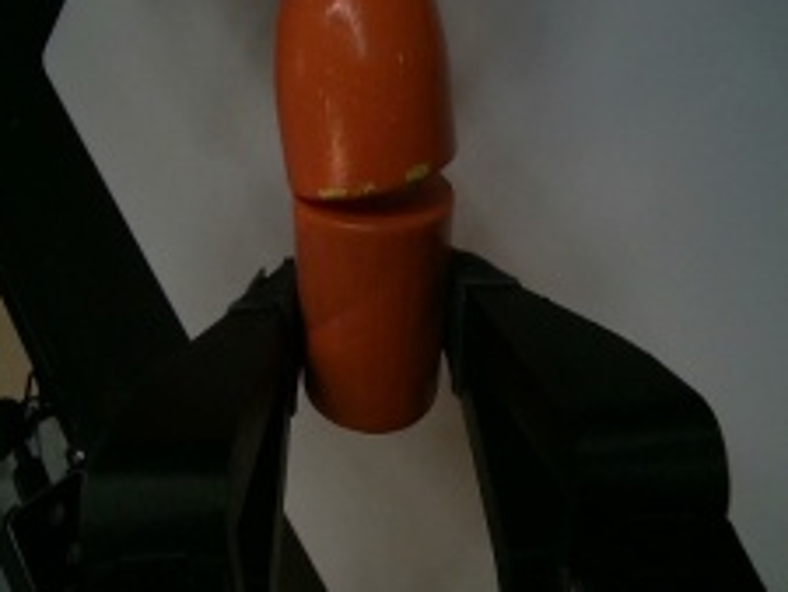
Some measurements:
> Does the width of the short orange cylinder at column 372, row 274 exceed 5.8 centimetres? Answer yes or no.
no
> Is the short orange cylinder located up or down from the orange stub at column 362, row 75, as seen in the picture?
down
